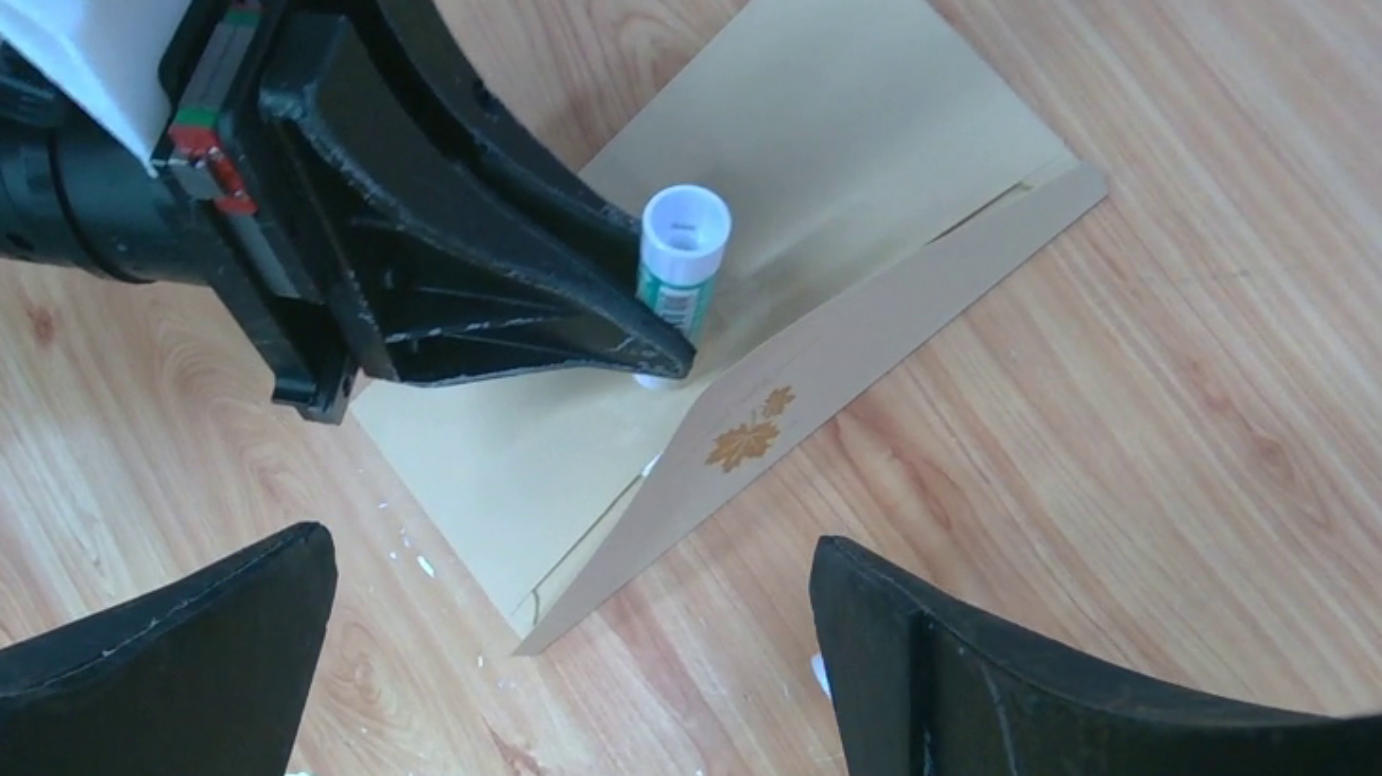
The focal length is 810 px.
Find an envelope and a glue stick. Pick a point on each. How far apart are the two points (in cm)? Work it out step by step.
Envelope: at (830, 152), depth ≈ 24.0 cm
Glue stick: at (682, 254), depth ≈ 18.0 cm
Offset across the image ≈ 6.7 cm
Depth offset = 24.0 - 18.0 = 6.0 cm
Distance = √(offset across the image² + depth offset²) = √(6.7² + 6.0²) = 9.0 cm
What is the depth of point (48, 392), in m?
0.34
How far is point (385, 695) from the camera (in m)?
0.30
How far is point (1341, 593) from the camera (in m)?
0.21
